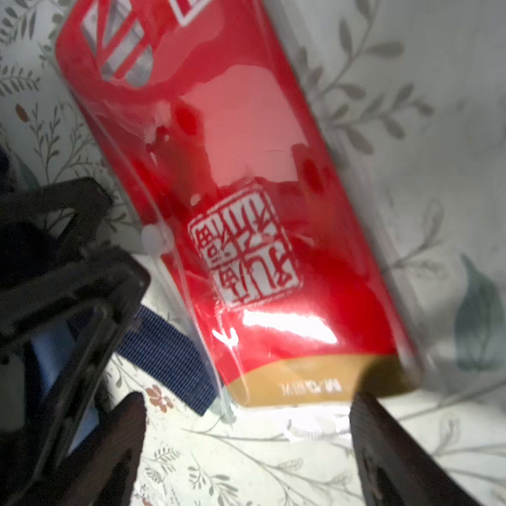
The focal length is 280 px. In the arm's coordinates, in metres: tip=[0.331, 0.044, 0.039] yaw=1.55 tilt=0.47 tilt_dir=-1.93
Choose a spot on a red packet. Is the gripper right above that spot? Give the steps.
Red packet: at (178, 74)
Going straight down, the gripper lands at: (268, 370)
Error right in the picture ≈ -0.032 m
Error up in the picture ≈ 0.098 m
Picture right, in the arm's axes = (cos(yaw), sin(yaw)) = (cos(1.55), sin(1.55)) = (0.021, 1.000)
Picture up, in the arm's axes = (-sin(yaw), cos(yaw)) = (-1.000, 0.021)
Move = error right × picture right + error up × picture up = -0.032 × (0.021, 1.000) + 0.098 × (-1.000, 0.021) = (-0.099, -0.030) m
Target = tip + move = (0.331, 0.044) + (-0.099, -0.030) = (0.232, 0.014) m
Length of the move = √((-0.099)² + (-0.030)²) = 0.103 m
Lined up (within 0.02 m)? 0.103 ≥ 0.02, so no
